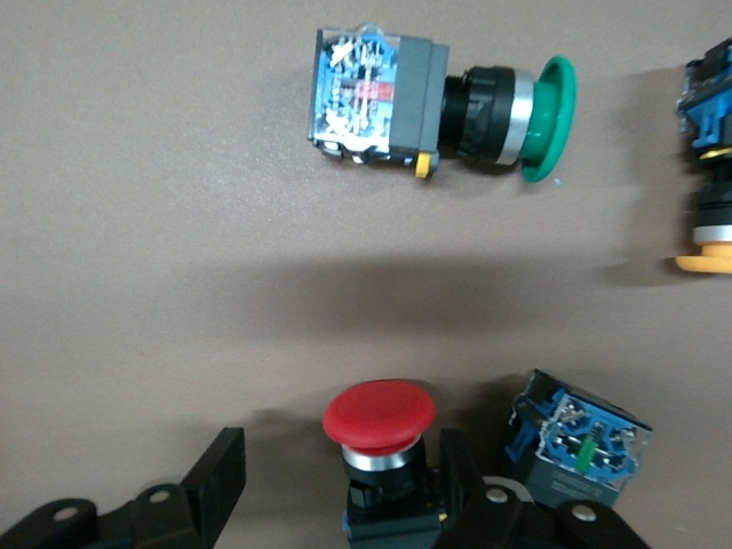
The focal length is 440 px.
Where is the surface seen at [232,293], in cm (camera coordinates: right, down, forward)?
(-5.2, 0.5, 16.8)

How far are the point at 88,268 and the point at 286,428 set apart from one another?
0.318 feet

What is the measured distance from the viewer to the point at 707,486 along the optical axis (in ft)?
0.602

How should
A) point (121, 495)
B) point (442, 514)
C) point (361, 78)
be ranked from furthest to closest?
point (121, 495), point (442, 514), point (361, 78)

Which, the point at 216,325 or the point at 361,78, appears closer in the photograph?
the point at 361,78

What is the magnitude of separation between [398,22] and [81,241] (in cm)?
14.1

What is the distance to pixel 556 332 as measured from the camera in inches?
6.83

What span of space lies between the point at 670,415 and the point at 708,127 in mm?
112

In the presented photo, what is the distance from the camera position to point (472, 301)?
17.1 centimetres

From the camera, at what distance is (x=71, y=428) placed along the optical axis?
0.174 meters

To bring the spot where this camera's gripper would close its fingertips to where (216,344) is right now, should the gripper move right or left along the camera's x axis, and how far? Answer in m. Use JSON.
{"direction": "left", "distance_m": 0.049}

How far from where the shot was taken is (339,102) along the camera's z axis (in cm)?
13.4

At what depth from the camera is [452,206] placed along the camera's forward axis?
16.6cm

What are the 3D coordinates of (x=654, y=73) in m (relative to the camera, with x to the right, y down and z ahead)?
(0.104, -0.075, 0.161)

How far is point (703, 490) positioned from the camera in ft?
0.603

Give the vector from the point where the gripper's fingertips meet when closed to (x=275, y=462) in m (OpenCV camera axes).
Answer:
(-0.028, 0.012, 0.014)

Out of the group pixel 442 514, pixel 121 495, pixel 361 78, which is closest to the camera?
pixel 361 78

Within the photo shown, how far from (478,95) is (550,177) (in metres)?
0.051

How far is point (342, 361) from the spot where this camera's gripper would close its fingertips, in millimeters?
31

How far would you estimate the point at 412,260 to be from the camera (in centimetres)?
16.8

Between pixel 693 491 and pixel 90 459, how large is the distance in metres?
0.247

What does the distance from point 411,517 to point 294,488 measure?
0.176 feet

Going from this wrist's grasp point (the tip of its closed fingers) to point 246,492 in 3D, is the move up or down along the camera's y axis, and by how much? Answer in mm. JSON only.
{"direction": "down", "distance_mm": 25}

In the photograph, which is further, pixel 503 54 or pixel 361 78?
pixel 503 54

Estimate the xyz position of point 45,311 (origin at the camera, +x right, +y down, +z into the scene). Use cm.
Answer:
(-12.3, 1.2, 16.7)

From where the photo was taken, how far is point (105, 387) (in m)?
0.171
